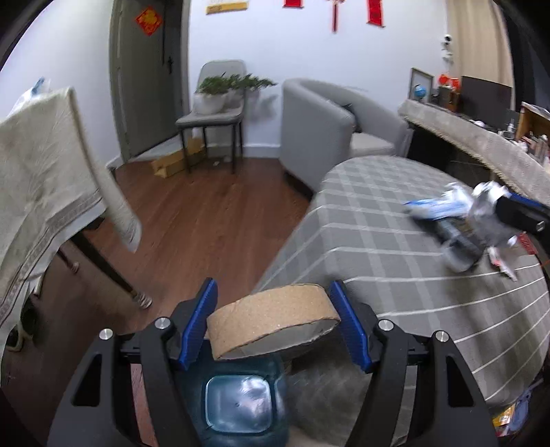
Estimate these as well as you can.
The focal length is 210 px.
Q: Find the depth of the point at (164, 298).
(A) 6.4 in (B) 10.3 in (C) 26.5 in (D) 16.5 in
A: (C)
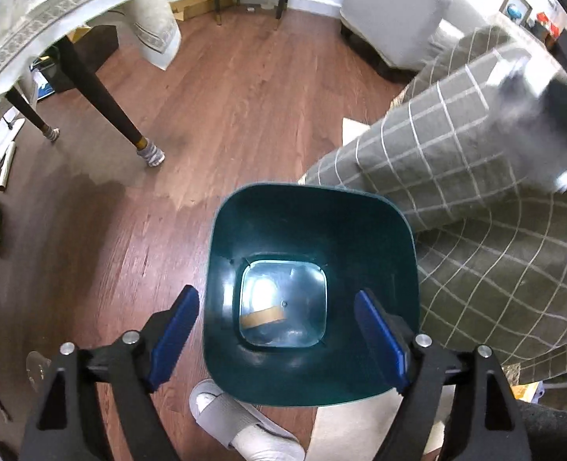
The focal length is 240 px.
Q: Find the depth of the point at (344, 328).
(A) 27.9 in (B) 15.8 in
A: (B)
